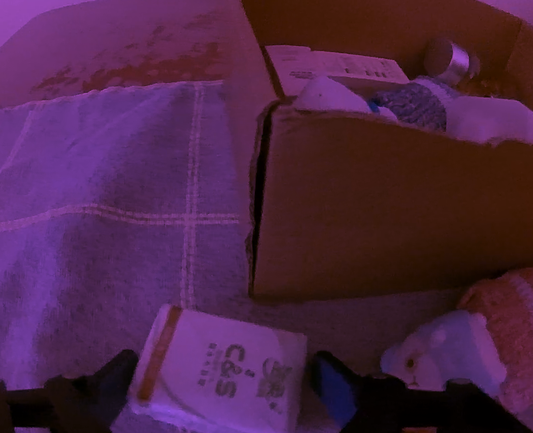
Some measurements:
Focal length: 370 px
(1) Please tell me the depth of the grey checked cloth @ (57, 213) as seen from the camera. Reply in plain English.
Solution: The photo places the grey checked cloth @ (57, 213) at a depth of 0.187 m.
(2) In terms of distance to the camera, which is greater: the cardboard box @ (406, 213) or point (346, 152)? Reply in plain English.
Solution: Of the cardboard box @ (406, 213) and point (346, 152), the one with the larger depth is the cardboard box @ (406, 213).
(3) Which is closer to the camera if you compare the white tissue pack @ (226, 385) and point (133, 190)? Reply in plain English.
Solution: Of the white tissue pack @ (226, 385) and point (133, 190), nearest the camera position is the white tissue pack @ (226, 385).
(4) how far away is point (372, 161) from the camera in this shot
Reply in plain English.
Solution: Point (372, 161) is at a depth of 0.102 m.
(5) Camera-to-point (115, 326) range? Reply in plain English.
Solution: Seen from the camera, point (115, 326) lies at a depth of 0.154 m.
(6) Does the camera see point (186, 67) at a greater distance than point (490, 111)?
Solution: yep
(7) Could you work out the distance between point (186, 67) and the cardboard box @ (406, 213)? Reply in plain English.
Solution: In the real scene, point (186, 67) and the cardboard box @ (406, 213) are separated by 0.268 m, point to point.
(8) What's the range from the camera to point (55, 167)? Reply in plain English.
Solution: The z-distance from the camera to point (55, 167) is 0.218 m.
